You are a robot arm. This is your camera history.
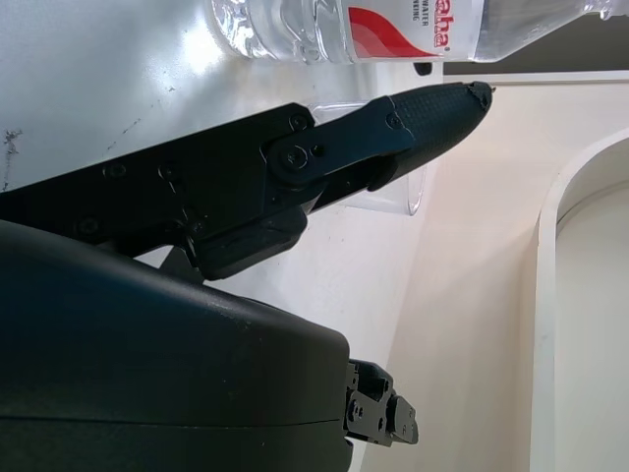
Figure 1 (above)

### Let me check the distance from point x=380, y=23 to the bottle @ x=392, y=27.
5 mm

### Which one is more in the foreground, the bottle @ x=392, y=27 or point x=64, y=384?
point x=64, y=384

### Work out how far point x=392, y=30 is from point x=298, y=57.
41 mm

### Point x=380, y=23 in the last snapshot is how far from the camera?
142 mm

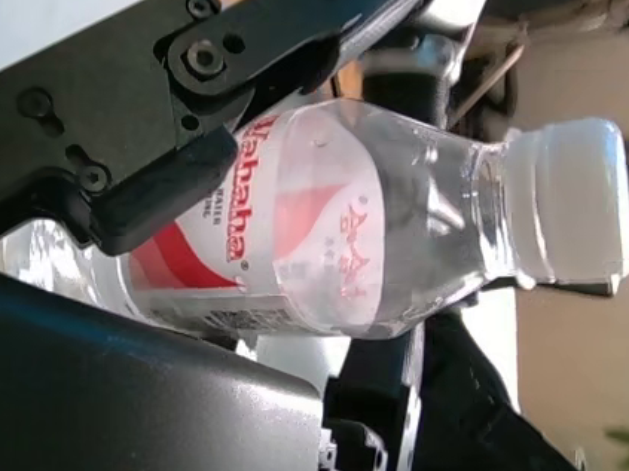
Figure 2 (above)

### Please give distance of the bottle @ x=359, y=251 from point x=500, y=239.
28 mm

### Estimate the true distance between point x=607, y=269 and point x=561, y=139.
26 mm

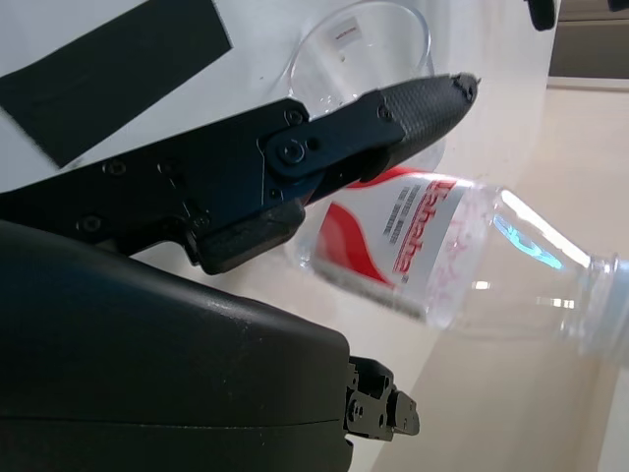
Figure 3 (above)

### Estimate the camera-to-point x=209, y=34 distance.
163 mm

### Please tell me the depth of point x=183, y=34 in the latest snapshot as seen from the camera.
154 mm

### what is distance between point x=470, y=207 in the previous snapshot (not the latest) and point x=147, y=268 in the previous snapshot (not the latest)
77 mm

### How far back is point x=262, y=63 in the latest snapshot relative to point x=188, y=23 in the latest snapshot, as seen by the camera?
36 mm

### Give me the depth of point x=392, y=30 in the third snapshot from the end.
143 mm

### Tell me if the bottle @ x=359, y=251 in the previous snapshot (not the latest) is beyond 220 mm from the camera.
no

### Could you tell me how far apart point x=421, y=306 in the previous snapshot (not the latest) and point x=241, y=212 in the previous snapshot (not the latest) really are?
44 mm

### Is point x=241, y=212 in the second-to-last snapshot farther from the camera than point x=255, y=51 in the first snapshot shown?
no

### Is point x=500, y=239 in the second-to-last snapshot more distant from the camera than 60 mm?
yes

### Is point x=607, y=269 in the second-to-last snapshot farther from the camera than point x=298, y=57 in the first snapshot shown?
no

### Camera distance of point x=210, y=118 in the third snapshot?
175 mm

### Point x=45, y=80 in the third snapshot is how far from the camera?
124 mm

